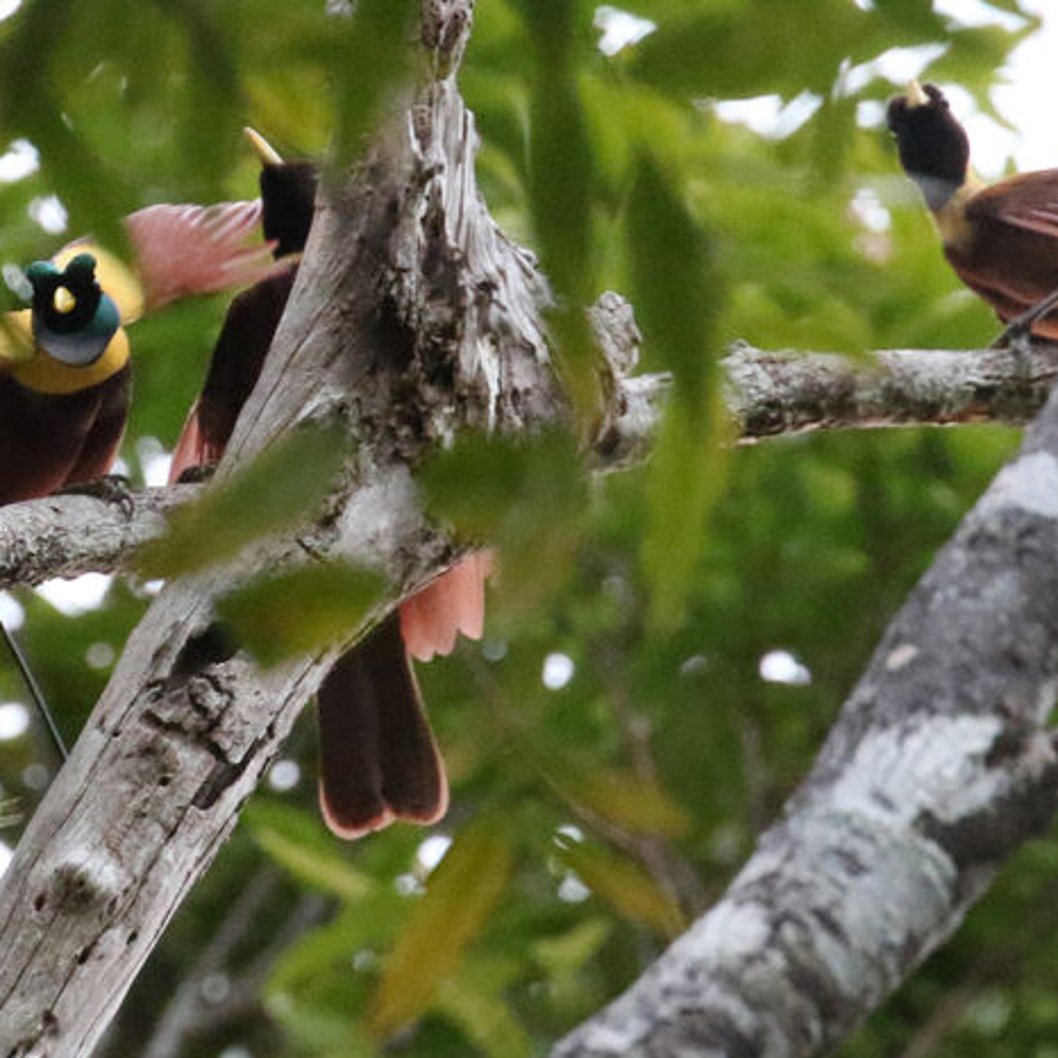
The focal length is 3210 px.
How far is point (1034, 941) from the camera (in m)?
1.709
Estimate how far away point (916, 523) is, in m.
1.783
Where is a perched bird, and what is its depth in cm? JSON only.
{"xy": [425, 625], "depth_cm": 137.3}
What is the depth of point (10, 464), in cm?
142.4
